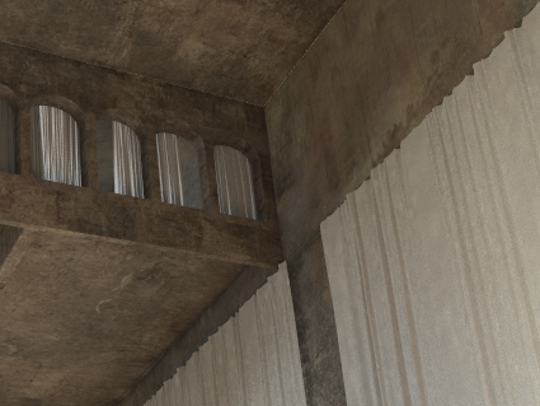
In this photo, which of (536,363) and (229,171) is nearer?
(536,363)

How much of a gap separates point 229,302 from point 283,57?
377cm

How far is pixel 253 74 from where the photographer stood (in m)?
16.7

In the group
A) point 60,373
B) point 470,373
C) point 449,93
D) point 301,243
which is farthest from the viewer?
point 60,373

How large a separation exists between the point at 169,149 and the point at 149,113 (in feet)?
2.00

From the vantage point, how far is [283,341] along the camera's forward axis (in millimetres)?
15149

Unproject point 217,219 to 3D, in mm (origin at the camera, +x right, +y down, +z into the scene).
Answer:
(-714, 243, 15755)

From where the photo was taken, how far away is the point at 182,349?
18614 mm

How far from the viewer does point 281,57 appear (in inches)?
647

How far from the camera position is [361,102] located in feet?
48.3

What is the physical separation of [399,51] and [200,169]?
3.73 meters

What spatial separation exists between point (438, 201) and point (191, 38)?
5035 mm

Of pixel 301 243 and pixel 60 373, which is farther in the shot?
pixel 60 373

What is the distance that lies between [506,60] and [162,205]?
5535 mm

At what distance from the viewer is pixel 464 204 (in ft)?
39.4

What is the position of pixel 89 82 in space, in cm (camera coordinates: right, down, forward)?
(-245, -162, 1598)

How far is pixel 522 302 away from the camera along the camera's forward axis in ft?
35.4

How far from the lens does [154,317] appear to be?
1803cm

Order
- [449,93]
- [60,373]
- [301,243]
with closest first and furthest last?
[449,93] < [301,243] < [60,373]

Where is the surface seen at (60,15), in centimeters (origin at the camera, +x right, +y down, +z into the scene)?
(-270, -239, 1533)

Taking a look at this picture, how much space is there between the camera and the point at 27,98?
603 inches

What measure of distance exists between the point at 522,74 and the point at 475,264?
6.55ft

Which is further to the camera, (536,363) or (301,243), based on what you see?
(301,243)
